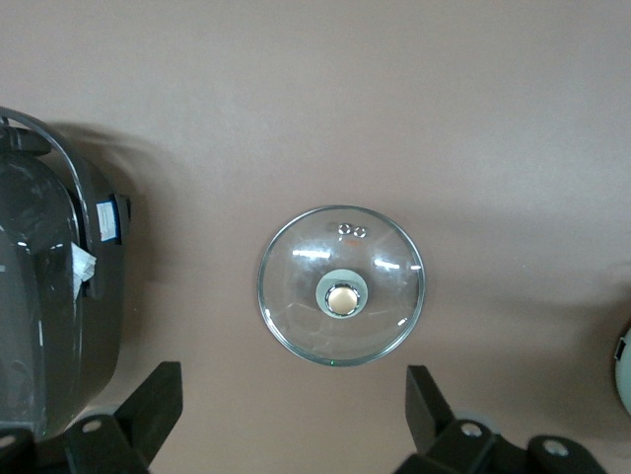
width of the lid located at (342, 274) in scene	0.240 m
